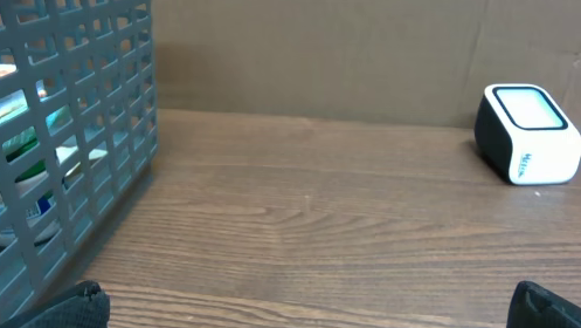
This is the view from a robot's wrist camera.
1. depth from camera for point (332, 258)
Reply in plain English.
I'd say 344 mm.
2. Let me know the depth of point (430, 127). Reply in plain English.
Depth: 599 mm.
3. I want to know how far point (276, 0) is from the camera. Reply in plain English.
Depth: 560 mm.
4. the depth at point (253, 132)? Reply in plain English.
It's 574 mm away.
